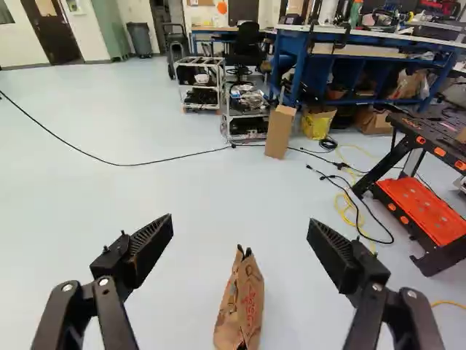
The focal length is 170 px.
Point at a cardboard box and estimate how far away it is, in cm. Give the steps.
Position in the image: (279, 131)
Edges: (272, 157), (284, 106)
Apparent span = sqrt((284 - 272)^2 + (157 - 106)^2) = 52 px
True span ≈ 46.8 cm
Distance from the camera = focal length * true span / apparent span = 170 * 46.8 / 52 = 153.0 cm
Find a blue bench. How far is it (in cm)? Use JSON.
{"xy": [363, 57], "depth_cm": 150.2}
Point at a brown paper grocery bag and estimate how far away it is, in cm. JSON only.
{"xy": [245, 306], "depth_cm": 60.4}
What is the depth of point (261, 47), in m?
3.725
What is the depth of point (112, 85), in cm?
319.8
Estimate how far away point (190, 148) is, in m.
1.779
